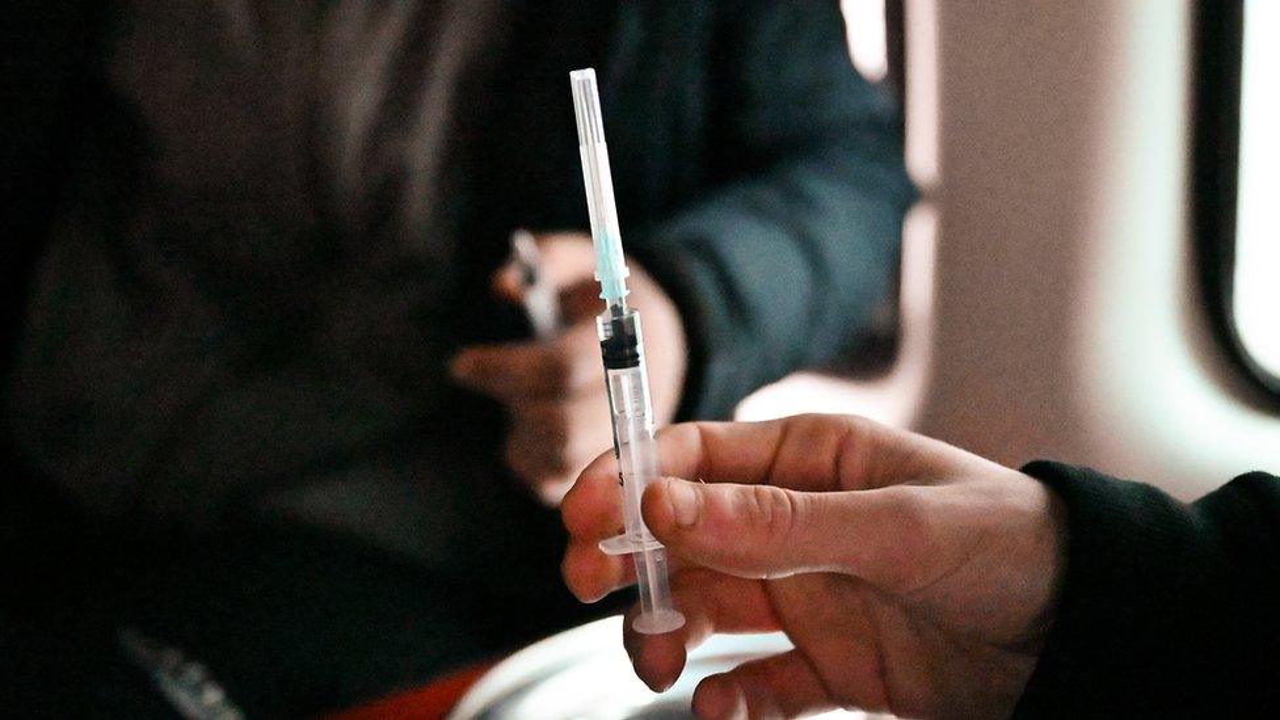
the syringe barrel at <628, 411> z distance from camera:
35.2cm
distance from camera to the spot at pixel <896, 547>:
34.8cm
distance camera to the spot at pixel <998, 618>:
37.7cm
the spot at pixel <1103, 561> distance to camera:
35.6cm
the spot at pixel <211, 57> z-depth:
51.1cm
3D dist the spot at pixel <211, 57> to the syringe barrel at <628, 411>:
25.0cm
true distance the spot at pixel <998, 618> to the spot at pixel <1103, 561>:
3.4cm
